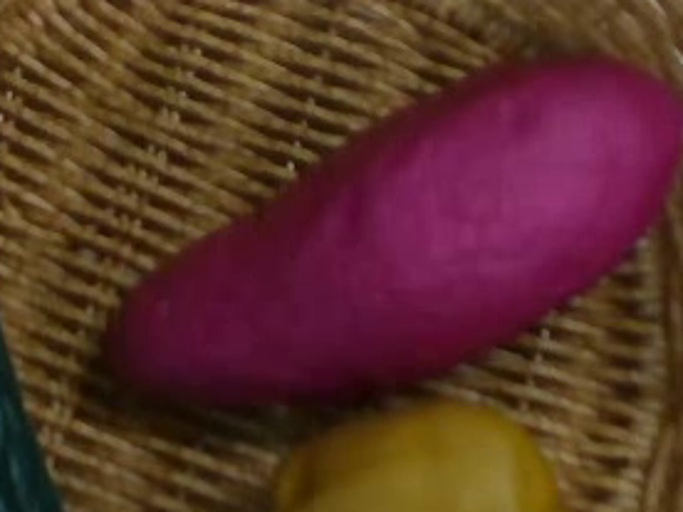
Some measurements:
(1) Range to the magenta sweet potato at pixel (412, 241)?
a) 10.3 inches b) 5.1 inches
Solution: a
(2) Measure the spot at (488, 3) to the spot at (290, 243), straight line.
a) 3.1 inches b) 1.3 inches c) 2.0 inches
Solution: a
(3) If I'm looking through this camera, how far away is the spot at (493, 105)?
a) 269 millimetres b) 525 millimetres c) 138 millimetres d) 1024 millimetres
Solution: a
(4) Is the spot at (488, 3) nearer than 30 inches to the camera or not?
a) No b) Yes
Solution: b
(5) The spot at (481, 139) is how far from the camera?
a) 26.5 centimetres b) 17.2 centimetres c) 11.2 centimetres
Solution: a
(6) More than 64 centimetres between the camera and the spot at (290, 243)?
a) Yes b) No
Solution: b
